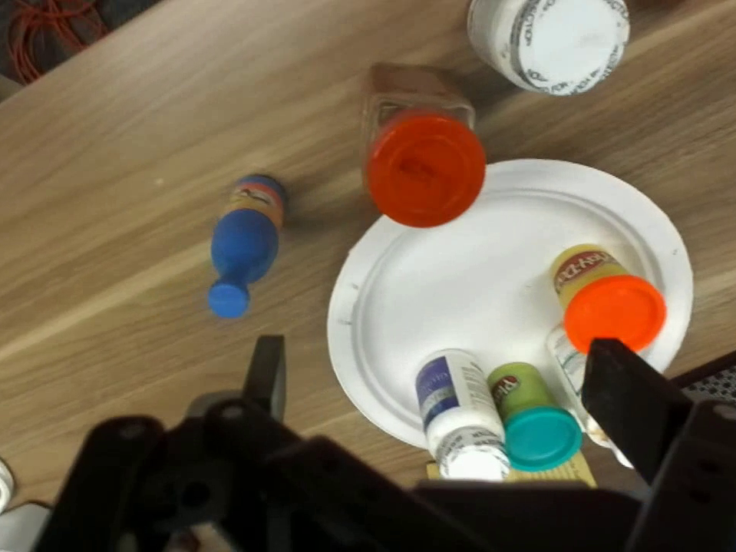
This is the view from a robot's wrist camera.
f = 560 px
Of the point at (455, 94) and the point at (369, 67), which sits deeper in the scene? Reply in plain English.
Seen from the camera, of the point at (455, 94) and the point at (369, 67) the further one is the point at (369, 67).
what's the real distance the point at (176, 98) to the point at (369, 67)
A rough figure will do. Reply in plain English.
The straight-line distance between the point at (176, 98) and the point at (369, 67) is 10 cm.
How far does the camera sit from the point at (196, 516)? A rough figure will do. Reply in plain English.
The camera is separated from the point at (196, 516) by 11 cm.
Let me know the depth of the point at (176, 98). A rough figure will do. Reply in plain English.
The point at (176, 98) lies at roughly 29 cm from the camera.
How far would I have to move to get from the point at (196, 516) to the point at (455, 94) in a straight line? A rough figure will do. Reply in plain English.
The estimated distance from the point at (455, 94) to the point at (196, 516) is 19 cm.
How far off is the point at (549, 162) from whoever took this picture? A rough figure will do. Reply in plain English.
The distance between the lens and the point at (549, 162) is 30 cm.
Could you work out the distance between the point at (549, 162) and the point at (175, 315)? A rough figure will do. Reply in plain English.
A string stretched from the point at (549, 162) to the point at (175, 315) would measure 24 cm.
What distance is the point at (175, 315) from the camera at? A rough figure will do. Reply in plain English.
Measured from the camera, the point at (175, 315) is 36 cm away.
